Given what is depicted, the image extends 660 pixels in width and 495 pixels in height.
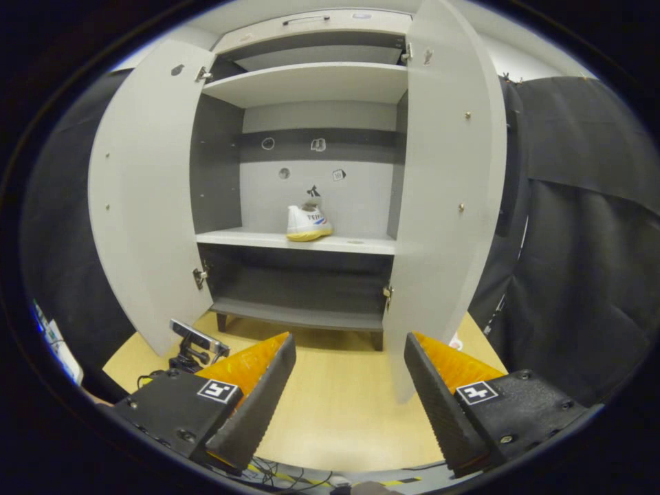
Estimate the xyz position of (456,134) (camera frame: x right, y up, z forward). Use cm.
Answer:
(12.1, 12.9, 16.2)

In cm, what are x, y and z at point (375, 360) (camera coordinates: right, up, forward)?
(11.4, -33.5, 49.4)

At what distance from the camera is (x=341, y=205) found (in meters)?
0.66

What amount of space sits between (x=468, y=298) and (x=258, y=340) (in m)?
0.58

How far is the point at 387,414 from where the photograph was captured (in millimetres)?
321

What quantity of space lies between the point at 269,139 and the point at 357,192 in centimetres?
34.2

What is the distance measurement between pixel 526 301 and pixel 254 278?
4.144 ft

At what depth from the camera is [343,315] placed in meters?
0.52

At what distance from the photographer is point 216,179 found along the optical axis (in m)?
0.52

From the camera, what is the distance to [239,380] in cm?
8.2

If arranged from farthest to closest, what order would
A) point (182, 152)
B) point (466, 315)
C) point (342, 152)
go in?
1. point (466, 315)
2. point (342, 152)
3. point (182, 152)

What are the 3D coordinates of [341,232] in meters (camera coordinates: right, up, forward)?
(0.035, 0.053, 0.691)

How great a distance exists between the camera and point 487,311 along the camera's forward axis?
1006 mm

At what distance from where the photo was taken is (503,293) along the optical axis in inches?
37.31

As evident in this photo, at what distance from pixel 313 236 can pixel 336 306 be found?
0.767ft

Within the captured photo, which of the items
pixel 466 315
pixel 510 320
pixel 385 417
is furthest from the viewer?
pixel 510 320

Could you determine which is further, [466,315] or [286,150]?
[466,315]

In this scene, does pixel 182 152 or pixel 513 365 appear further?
pixel 513 365

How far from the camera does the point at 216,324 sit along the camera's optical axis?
0.60 meters

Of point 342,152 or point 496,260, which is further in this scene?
point 496,260

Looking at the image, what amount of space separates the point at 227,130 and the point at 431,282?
26.48 inches

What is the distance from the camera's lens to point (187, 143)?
0.36m

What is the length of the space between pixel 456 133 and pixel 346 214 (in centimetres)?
51.3
